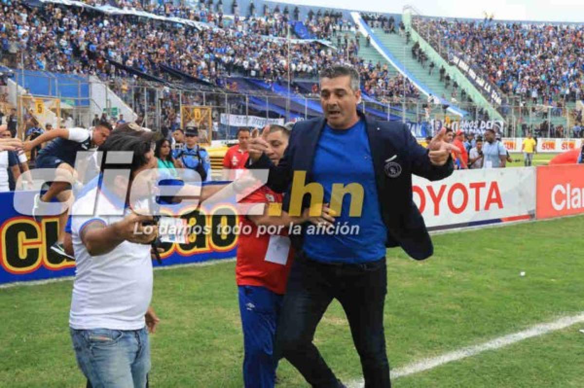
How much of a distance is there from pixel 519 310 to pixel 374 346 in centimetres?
364

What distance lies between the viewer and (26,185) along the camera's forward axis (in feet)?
36.3

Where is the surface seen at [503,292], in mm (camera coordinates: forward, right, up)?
(7598, 2474, -1159)

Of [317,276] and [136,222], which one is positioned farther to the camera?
[317,276]

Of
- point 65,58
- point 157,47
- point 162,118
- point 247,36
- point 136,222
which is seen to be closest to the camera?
point 136,222

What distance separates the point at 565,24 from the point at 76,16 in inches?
1876

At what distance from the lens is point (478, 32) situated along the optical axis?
58.8 m

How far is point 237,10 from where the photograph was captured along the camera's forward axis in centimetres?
5250

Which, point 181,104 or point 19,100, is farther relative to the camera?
point 181,104

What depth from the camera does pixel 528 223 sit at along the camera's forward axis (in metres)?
13.3

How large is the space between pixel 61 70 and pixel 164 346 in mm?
27555

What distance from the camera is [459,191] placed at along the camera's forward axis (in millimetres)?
12531

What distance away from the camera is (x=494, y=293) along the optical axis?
7.57 metres

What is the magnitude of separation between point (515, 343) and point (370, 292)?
2.63m

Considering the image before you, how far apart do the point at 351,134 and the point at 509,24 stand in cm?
6344

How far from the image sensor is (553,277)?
839 cm

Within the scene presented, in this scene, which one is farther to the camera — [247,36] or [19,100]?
[247,36]

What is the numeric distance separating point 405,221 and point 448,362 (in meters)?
1.95

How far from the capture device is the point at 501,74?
51.8m

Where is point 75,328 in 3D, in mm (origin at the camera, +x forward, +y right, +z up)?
(2920, -975, -607)

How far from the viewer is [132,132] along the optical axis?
3078 mm

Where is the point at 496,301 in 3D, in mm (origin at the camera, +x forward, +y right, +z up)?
(7227, 2277, -1194)

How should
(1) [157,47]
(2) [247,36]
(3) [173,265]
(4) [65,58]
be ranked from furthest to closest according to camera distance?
(2) [247,36], (1) [157,47], (4) [65,58], (3) [173,265]
